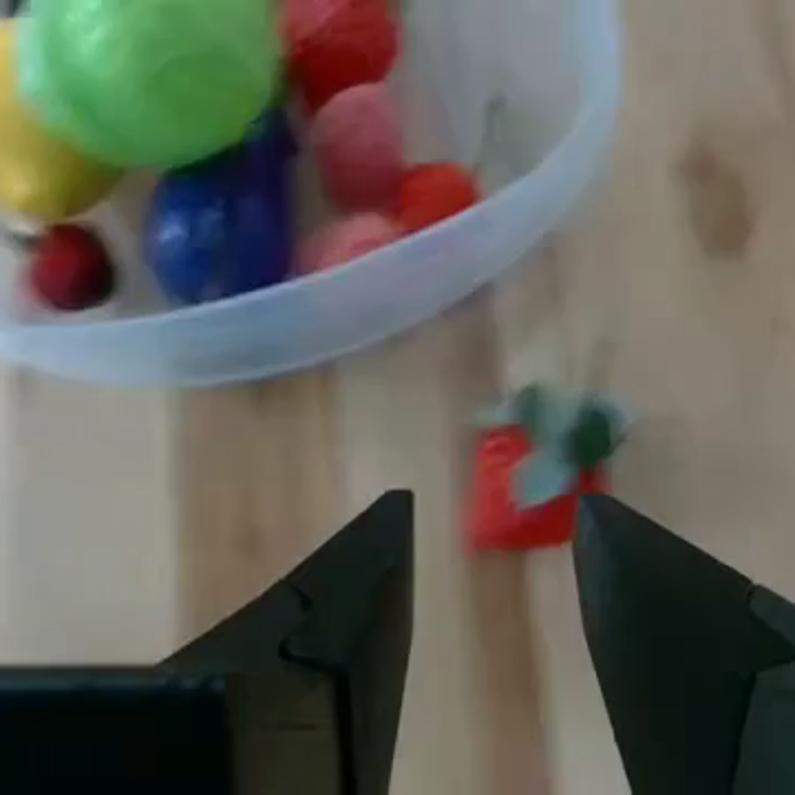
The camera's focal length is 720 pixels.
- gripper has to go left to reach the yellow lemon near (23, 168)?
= Yes.
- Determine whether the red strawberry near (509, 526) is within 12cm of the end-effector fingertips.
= Yes.
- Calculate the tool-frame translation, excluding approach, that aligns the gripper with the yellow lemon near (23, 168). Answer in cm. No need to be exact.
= left 10 and up 5
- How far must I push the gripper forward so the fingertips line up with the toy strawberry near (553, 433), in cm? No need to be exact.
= 6
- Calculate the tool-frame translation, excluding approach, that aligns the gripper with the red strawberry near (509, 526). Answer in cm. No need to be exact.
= right 1 and down 3
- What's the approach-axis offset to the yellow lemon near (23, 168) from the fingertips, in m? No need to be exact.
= 0.06
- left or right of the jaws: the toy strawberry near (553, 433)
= right
